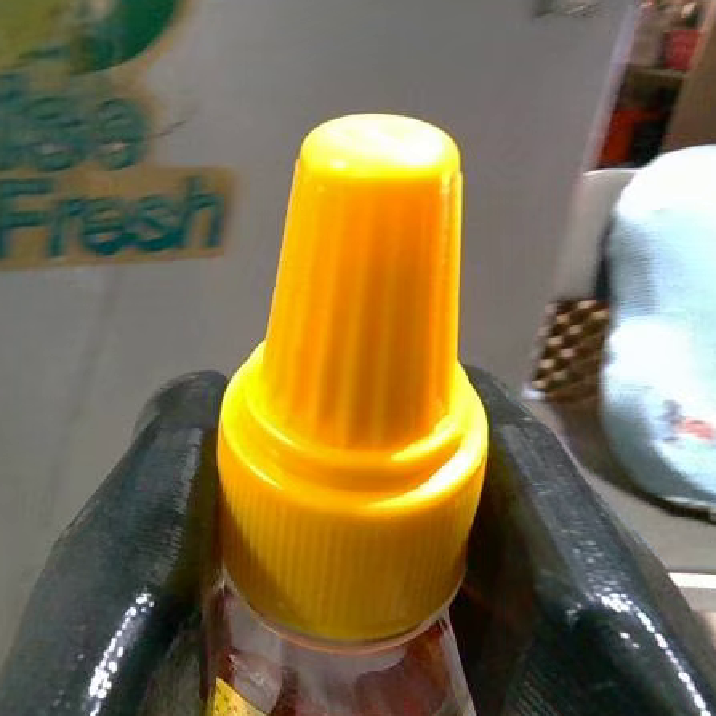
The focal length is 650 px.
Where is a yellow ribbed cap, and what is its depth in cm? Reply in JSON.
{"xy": [353, 380], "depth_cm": 5.8}
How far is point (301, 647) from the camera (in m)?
0.070
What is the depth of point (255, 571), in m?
0.067
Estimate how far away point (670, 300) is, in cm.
79.8
